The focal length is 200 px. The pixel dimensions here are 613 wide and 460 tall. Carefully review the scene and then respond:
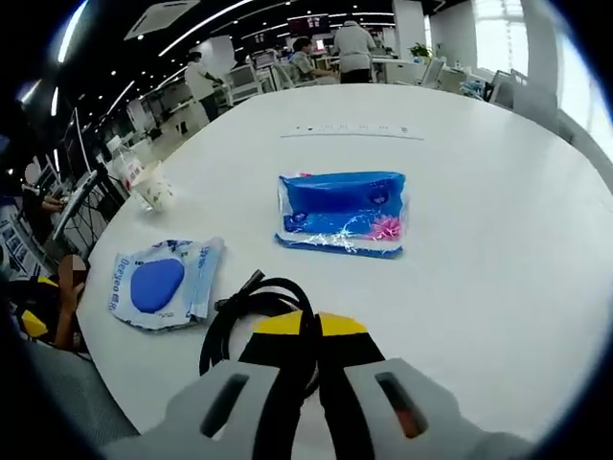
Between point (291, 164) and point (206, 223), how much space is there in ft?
0.512

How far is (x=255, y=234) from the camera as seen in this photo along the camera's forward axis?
22.2cm

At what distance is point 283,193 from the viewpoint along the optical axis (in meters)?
0.207

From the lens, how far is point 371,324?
0.451 feet

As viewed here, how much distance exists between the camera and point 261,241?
0.701 ft

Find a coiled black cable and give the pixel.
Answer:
[251,305]

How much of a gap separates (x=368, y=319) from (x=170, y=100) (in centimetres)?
584.0

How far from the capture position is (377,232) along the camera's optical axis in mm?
186

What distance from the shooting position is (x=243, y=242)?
0.216 metres

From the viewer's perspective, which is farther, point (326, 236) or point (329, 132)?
point (329, 132)

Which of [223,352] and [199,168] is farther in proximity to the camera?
[199,168]

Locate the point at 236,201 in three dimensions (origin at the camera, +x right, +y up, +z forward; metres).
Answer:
(-0.103, 0.035, 0.270)

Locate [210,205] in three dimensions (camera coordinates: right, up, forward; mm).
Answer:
(-149, 32, 277)

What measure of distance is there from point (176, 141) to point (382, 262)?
15.331ft

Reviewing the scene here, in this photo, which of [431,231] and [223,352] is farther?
[431,231]

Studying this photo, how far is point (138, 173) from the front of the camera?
0.274 m

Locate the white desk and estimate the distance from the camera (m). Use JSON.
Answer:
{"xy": [479, 220], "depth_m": 0.174}

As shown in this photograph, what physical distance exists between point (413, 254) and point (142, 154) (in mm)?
2147

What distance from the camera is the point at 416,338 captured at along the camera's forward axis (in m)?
0.121
